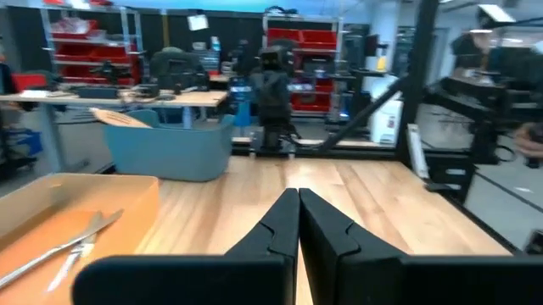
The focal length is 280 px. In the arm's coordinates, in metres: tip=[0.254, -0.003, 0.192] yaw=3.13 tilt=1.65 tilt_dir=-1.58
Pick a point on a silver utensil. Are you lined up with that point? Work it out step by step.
Silver utensil: pixel (25, 268)
Going straight down, the gripper lands: below the image
Gap right in the image ≈ -0.303 m
Gap up in the image ≈ 0.181 m
Image right, in the arm's axes = (cos(yaw), sin(yaw)) = (cos(3.13), sin(3.13)) = (-1.000, 0.012)
Image up, in the arm's axes = (-sin(yaw), cos(yaw)) = (-0.012, -1.000)
Move = gap right · image right + gap up · image up = -0.303 · (-1.000, 0.012) + 0.181 · (-0.012, -1.000) = (0.301, -0.185) m
Target = tip + move = (0.254, -0.003) + (0.301, -0.185) = (0.555, -0.188) m
Distance to move = √(0.301² + (-0.185)²) = 0.353 m
Lined up (within 0.02 m)? 0.353 ≥ 0.02, so no
